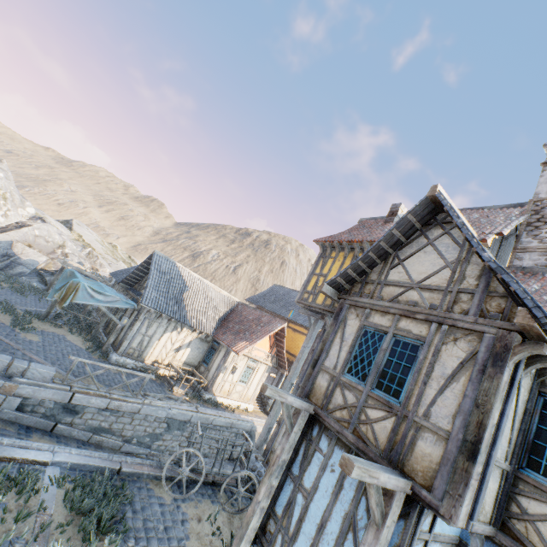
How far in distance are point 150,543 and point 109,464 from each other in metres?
2.30

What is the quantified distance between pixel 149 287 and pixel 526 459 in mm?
15993

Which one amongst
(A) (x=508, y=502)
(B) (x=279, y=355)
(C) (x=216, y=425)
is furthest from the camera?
(B) (x=279, y=355)

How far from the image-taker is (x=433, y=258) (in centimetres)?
638

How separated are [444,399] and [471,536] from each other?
2414 millimetres

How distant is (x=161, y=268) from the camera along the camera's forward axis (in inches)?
672

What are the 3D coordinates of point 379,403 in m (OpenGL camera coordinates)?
(2.15, -2.66, -5.57)

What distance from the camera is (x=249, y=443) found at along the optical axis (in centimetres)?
870

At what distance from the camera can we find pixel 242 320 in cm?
1928

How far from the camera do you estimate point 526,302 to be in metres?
4.04

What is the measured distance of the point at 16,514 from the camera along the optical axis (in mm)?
5156

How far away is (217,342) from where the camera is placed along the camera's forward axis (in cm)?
1817

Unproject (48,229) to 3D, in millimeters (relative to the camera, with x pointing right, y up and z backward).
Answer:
(-20470, 4001, -24859)

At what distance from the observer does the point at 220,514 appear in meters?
7.88

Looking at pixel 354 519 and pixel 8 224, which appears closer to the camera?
pixel 354 519

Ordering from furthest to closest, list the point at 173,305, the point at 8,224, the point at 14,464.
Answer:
the point at 8,224 → the point at 173,305 → the point at 14,464

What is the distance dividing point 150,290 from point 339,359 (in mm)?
12337

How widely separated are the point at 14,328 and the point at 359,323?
49.8ft

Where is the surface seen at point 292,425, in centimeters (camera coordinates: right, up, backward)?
(46, -361, -652)

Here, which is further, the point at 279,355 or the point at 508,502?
the point at 279,355

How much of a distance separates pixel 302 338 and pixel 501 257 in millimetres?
14175

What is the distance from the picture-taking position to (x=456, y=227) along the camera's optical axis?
632cm

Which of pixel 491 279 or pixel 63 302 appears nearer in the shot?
pixel 491 279
